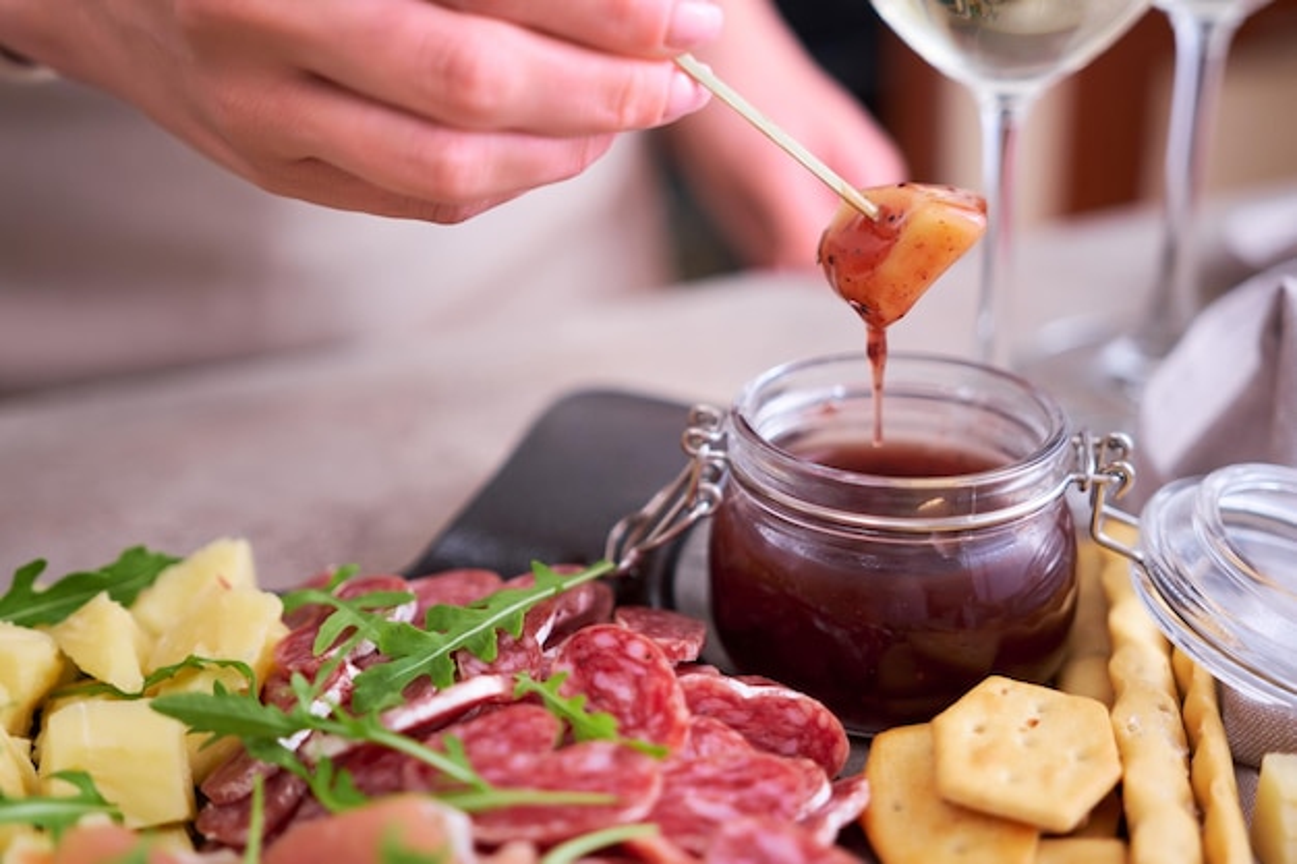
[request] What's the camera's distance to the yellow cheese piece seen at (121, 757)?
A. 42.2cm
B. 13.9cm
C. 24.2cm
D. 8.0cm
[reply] A. 42.2cm
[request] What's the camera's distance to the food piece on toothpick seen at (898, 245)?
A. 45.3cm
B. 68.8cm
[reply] A. 45.3cm
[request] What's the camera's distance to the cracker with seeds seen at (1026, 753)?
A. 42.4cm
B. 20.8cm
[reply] A. 42.4cm
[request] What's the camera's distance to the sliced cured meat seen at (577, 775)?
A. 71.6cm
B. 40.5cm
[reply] B. 40.5cm
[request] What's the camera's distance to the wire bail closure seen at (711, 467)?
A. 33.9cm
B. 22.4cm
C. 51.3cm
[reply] C. 51.3cm
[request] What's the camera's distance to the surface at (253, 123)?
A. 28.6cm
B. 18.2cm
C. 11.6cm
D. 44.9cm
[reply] D. 44.9cm
